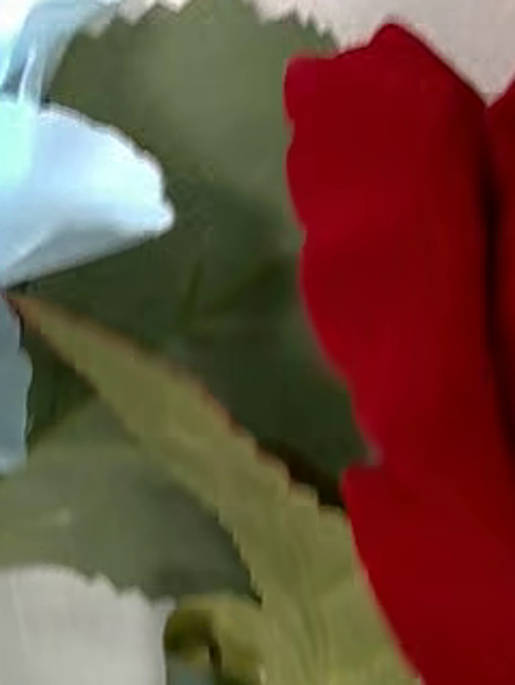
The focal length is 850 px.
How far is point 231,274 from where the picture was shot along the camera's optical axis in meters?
0.115

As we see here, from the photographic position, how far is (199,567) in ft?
0.442

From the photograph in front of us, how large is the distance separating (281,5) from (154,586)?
90mm

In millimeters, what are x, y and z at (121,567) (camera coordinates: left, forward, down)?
(22, 139, 37)

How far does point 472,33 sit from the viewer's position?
0.319 ft

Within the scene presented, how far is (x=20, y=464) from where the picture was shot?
13.3 centimetres

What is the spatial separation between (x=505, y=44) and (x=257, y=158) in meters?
0.033

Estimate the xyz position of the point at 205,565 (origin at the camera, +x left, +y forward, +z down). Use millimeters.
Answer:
(8, 134, 35)

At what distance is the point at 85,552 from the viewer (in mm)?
140

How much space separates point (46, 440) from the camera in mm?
132

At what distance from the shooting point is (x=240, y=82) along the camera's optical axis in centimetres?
10.5

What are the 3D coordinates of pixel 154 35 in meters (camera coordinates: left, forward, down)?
(0.013, 0.106, -0.038)

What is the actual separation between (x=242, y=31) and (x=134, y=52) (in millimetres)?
14

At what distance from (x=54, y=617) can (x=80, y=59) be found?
91 mm

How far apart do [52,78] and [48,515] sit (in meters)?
0.068

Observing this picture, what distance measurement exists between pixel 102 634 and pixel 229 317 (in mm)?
63

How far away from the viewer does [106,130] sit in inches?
4.43

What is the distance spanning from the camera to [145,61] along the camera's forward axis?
0.357 feet
